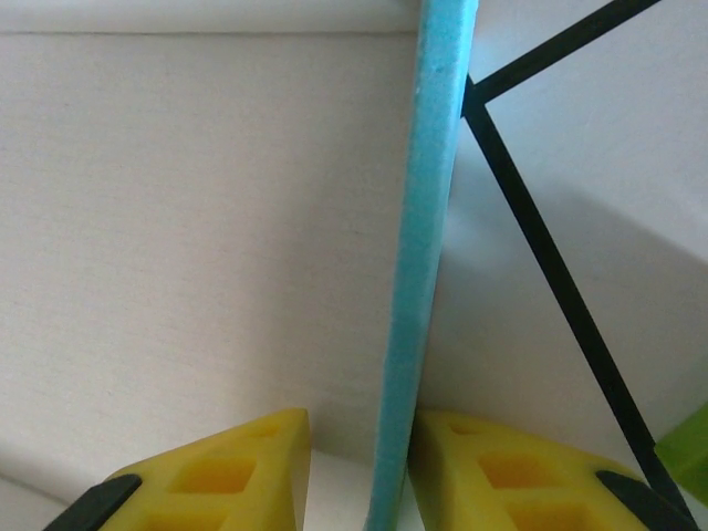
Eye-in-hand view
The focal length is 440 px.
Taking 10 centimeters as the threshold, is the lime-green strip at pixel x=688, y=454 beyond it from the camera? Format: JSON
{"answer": false}
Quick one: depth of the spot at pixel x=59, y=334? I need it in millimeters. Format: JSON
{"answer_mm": 119}
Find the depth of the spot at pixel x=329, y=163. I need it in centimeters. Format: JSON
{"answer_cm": 8.7}
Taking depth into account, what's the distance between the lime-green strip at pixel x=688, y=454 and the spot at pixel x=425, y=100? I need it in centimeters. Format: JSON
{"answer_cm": 7.1}
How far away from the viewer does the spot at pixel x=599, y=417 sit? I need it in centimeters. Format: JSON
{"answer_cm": 7.8}
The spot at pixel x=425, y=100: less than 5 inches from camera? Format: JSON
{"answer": true}
